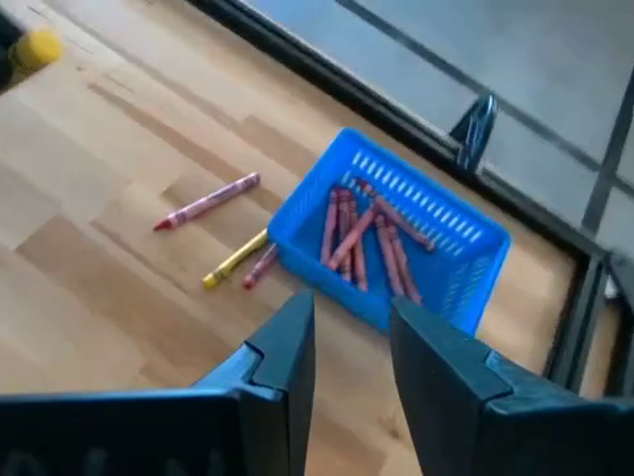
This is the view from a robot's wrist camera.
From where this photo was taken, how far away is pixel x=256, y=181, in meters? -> 0.356 meters.
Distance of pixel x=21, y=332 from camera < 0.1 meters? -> No.
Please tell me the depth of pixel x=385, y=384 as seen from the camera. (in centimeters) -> 31.2 centimeters.
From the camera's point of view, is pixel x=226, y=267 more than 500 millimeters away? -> No.
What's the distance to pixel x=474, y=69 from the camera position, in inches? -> 72.5 inches.
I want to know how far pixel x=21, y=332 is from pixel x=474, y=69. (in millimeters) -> 1964 millimeters.
